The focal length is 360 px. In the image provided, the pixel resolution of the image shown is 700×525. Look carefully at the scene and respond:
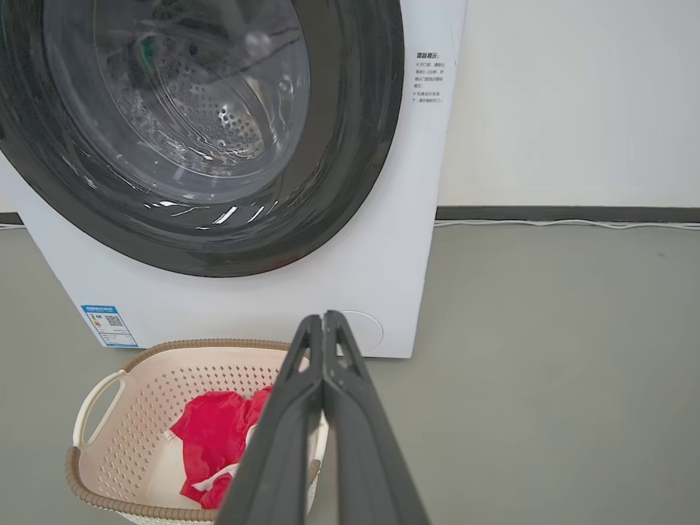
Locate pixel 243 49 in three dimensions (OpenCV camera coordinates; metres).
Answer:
(-0.118, -0.236, 0.385)

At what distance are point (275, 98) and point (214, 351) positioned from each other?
1.202ft

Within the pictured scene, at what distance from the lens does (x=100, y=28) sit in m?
0.371

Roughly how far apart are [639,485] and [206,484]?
58.6 centimetres

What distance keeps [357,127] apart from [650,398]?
2.075 ft

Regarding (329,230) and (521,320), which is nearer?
(329,230)

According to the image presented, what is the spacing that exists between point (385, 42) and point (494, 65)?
0.559 m

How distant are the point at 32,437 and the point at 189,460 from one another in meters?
0.320

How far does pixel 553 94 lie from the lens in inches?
31.66

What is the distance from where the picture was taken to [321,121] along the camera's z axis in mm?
377

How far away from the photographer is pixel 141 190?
0.466 m

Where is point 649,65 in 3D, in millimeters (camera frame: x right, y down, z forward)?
(610, -403, 755)

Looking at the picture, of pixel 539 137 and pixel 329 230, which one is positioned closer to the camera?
pixel 329 230

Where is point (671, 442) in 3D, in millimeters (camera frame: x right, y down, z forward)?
(473, 264, 546)

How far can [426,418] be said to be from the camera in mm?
582

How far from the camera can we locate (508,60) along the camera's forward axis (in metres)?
0.759

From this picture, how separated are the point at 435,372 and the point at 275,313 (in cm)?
29.8

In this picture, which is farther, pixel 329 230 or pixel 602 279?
pixel 602 279

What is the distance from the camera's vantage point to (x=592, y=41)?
730 millimetres

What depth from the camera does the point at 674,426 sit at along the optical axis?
564 millimetres

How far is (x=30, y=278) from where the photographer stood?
0.863 meters
